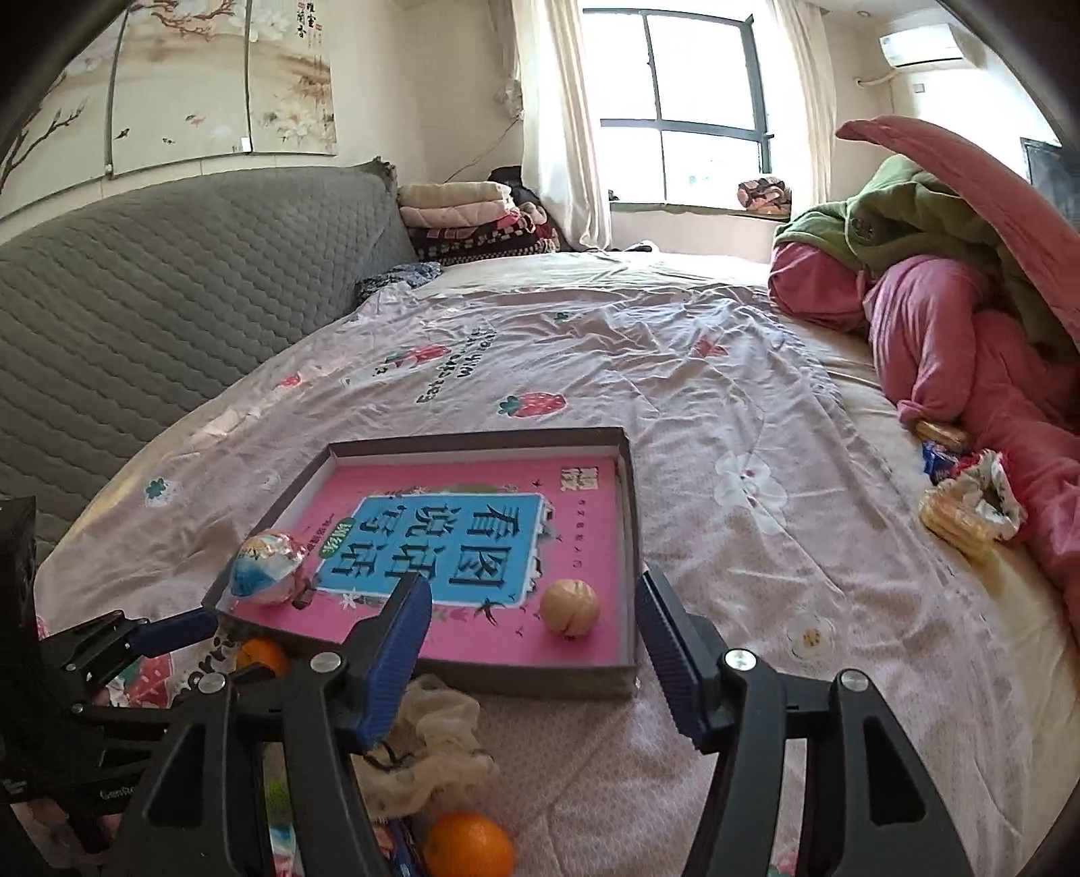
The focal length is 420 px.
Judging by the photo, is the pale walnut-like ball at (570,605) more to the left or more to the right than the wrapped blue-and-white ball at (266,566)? right
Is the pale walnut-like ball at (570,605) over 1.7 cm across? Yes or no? yes
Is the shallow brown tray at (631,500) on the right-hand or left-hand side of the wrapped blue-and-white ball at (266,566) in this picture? right
